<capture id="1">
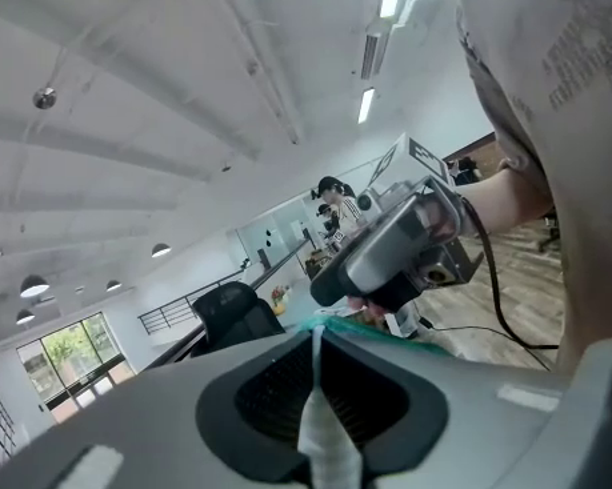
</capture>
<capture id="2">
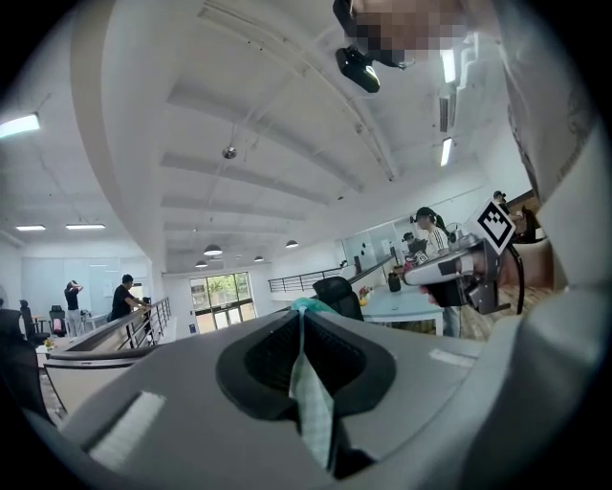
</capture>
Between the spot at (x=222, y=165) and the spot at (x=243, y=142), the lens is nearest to the spot at (x=243, y=142).
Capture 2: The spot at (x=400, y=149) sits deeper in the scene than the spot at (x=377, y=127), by 2.5 ft.
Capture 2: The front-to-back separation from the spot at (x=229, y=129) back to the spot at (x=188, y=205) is 4.9 ft.
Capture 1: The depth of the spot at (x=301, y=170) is 16.8 ft.
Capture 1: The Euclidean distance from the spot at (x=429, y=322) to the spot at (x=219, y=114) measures 14.0 ft.
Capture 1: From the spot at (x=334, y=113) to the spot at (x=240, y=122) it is 7.4 ft.
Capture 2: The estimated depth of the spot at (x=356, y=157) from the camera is 11.1 ft.
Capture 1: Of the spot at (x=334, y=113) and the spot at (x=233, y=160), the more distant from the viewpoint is the spot at (x=233, y=160).
